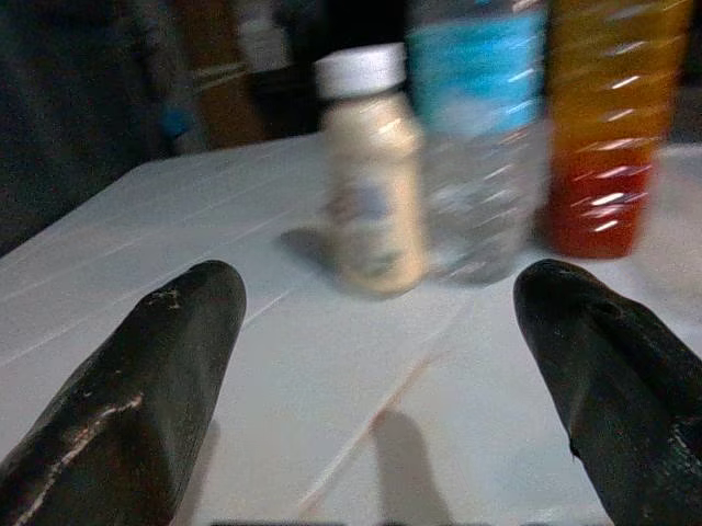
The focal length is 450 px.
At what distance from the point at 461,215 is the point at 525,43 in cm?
8.9

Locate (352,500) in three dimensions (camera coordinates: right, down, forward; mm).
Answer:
(-1, 83, 153)

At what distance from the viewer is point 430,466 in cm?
16.1

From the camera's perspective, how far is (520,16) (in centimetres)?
20.3

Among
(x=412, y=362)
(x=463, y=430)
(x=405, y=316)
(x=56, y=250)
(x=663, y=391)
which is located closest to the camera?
(x=663, y=391)

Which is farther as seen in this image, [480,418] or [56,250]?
[56,250]

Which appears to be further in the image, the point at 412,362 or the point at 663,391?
the point at 412,362

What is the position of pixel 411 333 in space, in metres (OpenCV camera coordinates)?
(0.030, 0.038, 0.233)

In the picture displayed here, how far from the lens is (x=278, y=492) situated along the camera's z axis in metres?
0.160

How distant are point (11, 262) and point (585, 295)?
1.614ft

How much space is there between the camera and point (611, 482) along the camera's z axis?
6.9 centimetres

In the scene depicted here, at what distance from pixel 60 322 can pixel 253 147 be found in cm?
55.9

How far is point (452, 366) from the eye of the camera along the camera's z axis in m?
0.207

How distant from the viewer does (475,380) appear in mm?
197

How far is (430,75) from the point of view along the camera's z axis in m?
0.220

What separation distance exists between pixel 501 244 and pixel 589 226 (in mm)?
57

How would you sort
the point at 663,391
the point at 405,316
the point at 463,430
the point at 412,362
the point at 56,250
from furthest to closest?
the point at 56,250 > the point at 405,316 > the point at 412,362 > the point at 463,430 > the point at 663,391

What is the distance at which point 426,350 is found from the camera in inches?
8.67

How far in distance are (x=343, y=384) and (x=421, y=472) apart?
2.28 inches

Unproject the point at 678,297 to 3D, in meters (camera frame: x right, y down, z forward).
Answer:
(0.169, 0.019, 0.232)

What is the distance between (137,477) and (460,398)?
15.1 centimetres

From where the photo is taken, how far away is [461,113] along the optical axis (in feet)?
0.720

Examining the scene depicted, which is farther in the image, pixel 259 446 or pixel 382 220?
pixel 382 220
